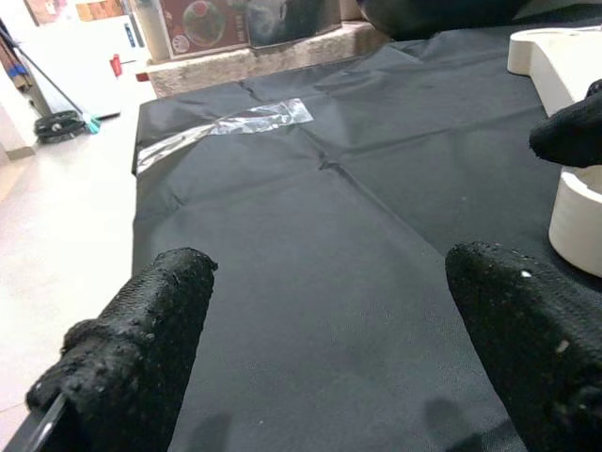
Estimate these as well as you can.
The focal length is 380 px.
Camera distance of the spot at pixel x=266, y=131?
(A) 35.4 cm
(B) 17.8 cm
(A) 35.4 cm

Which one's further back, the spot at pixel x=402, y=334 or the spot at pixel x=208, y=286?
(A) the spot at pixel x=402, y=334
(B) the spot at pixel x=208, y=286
(A) the spot at pixel x=402, y=334

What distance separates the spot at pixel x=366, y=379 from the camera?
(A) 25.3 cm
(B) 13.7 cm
(B) 13.7 cm

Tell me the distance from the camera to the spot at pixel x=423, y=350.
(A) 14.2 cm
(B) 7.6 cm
(A) 14.2 cm

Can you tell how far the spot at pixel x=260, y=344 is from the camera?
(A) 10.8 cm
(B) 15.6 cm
(B) 15.6 cm

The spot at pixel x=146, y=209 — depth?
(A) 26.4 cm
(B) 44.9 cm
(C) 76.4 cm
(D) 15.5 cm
(A) 26.4 cm

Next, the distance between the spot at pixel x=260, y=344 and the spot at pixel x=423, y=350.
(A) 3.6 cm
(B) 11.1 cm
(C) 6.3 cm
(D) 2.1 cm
(C) 6.3 cm

